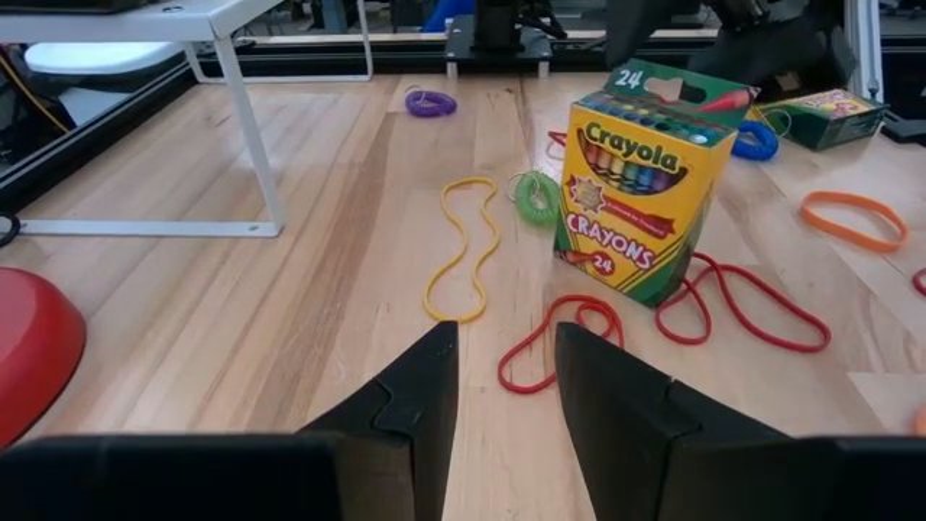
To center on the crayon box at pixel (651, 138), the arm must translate right.
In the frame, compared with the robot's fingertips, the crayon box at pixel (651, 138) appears higher.
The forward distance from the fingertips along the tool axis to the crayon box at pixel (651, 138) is 4.7 in.
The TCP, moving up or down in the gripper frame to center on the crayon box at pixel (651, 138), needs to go 1.5 in up.
